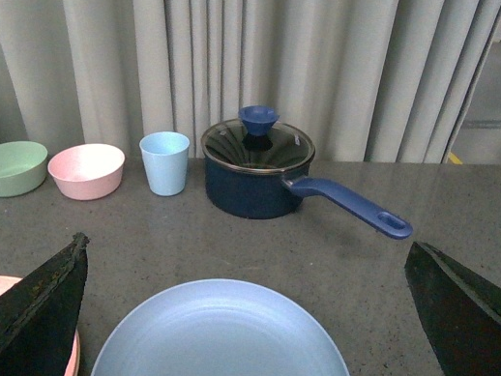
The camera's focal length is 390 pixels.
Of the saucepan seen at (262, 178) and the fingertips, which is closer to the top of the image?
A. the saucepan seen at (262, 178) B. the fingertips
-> A
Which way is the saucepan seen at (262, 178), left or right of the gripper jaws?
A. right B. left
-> A
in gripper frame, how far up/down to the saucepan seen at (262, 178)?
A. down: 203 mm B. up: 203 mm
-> A
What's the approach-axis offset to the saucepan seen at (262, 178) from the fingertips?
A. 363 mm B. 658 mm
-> A
